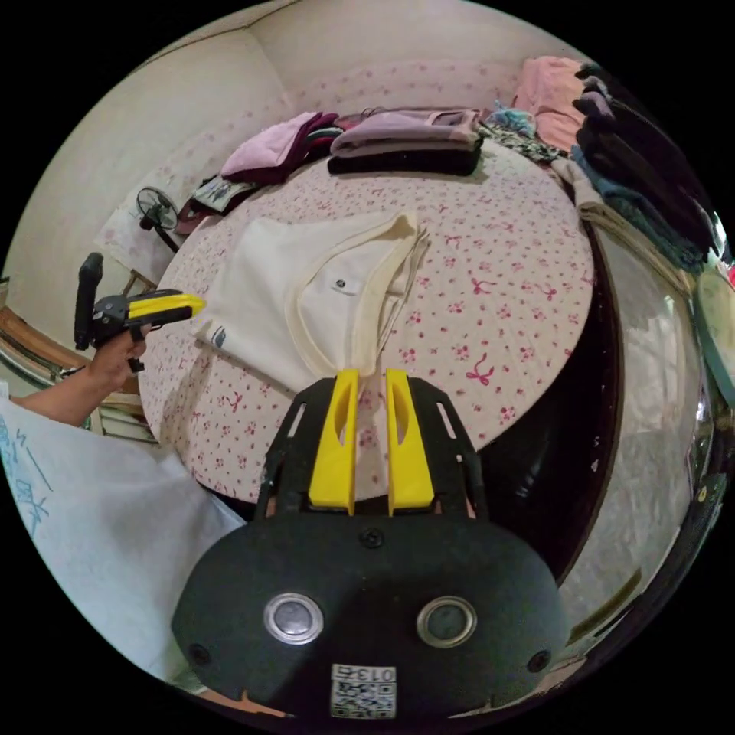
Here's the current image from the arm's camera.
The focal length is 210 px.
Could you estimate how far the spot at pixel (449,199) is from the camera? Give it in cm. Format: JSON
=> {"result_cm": 34}
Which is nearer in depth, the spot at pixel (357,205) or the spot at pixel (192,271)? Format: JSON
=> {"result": "spot at pixel (357,205)"}
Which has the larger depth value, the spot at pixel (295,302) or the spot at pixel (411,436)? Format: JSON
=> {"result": "spot at pixel (295,302)"}
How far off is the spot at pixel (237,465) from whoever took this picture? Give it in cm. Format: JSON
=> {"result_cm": 27}
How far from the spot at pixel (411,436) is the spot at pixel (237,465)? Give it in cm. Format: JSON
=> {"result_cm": 31}
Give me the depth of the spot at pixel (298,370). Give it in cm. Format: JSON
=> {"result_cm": 27}
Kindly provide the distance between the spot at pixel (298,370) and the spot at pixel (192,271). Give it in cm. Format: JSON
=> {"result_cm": 66}
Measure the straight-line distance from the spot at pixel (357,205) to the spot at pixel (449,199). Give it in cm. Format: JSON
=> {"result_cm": 20}
